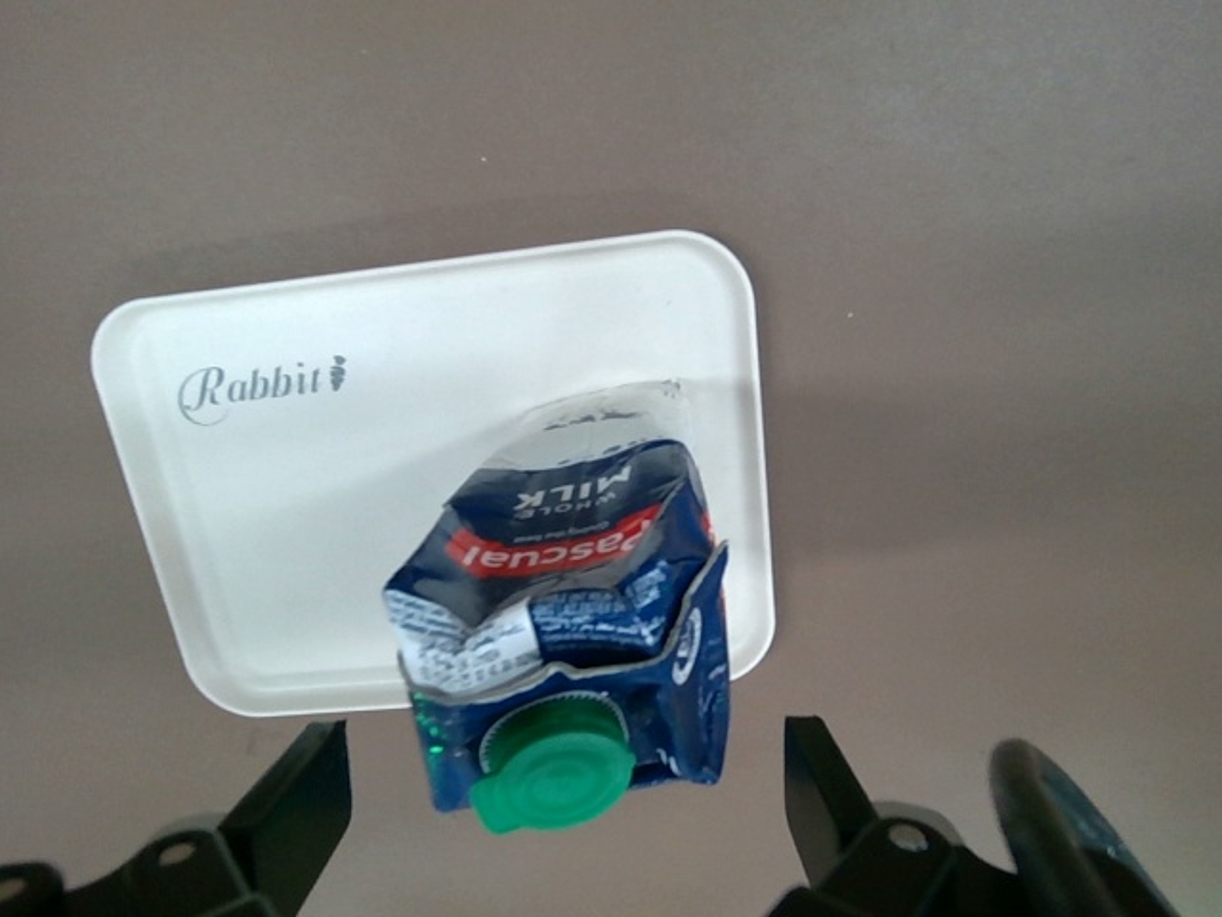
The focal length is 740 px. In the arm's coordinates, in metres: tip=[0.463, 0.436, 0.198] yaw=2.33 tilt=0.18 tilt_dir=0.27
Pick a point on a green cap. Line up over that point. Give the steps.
Green cap: at (558, 759)
Spot straight below the gripper: (567, 730)
Offset right in the image ≈ 0.000 m
Offset up in the image ≈ 0.003 m
Image right, in the arm's axes = (cos(yaw), sin(yaw)) = (cos(2.33), sin(2.33)) = (-0.688, 0.725)
Image up, in the arm's axes = (-sin(yaw), cos(yaw)) = (-0.725, -0.688)
Move = offset right * image right + offset up * image up = 0.000 * (-0.688, 0.725) + 0.003 * (-0.725, -0.688) = (-0.002, -0.002) m
Target = tip + move = (0.463, 0.436) + (-0.002, -0.002) = (0.461, 0.434) m
Distance to move = sqrt((-0.002)^2 + (-0.002)^2) = 0.003 m
Lined up before moving (within 0.02 m)? 0.003 < 0.02, so yes
